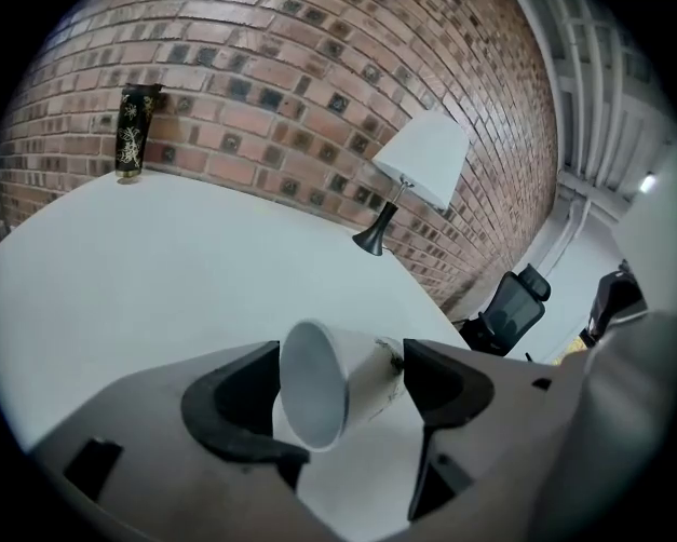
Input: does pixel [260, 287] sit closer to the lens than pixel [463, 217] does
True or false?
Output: true
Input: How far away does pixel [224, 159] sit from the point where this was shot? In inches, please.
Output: Roughly 11.2 inches.
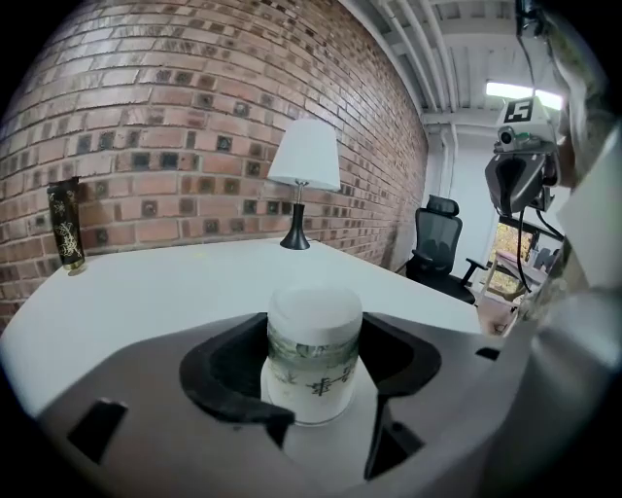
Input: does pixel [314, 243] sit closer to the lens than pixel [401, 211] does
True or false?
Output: true
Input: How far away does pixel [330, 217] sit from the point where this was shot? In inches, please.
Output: Roughly 28.1 inches.
